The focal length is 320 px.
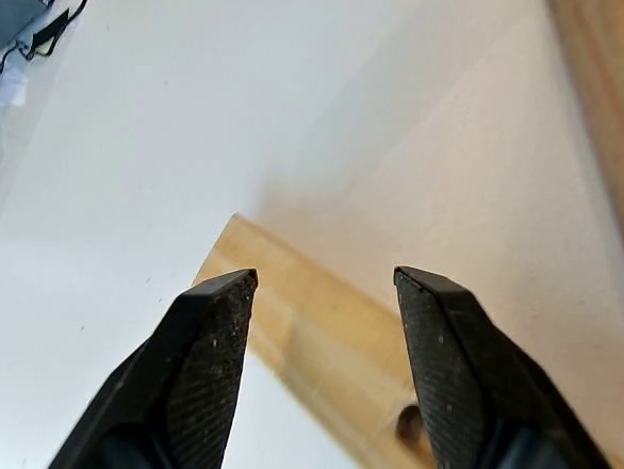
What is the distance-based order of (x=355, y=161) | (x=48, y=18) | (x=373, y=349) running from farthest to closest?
(x=48, y=18) → (x=355, y=161) → (x=373, y=349)

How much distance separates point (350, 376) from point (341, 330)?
0.61 inches

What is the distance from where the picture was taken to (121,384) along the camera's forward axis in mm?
55

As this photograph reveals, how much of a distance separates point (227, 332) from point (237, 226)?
92mm

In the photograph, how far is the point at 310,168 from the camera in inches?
6.02

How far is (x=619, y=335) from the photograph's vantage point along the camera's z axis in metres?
0.080

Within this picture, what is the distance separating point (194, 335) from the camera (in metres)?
0.062

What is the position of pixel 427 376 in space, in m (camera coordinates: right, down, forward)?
(0.027, 0.033, 0.073)

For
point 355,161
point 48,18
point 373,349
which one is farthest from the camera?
point 48,18

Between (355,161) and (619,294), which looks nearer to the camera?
(619,294)

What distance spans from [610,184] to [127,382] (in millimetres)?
130

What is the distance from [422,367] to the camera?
77 millimetres

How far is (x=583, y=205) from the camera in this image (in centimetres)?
9.5

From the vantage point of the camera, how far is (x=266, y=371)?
124 mm

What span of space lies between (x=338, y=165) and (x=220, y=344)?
0.318 ft

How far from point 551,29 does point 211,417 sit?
0.161 metres

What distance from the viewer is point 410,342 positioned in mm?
84

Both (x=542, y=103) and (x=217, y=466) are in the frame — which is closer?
(x=217, y=466)

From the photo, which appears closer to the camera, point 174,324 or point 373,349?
point 174,324

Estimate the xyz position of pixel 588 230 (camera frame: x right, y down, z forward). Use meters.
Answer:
(0.079, -0.001, 0.091)

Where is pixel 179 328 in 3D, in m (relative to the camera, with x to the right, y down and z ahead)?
(-0.026, 0.019, 0.064)

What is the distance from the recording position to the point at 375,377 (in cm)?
9.8

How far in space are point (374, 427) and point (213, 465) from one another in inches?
1.93
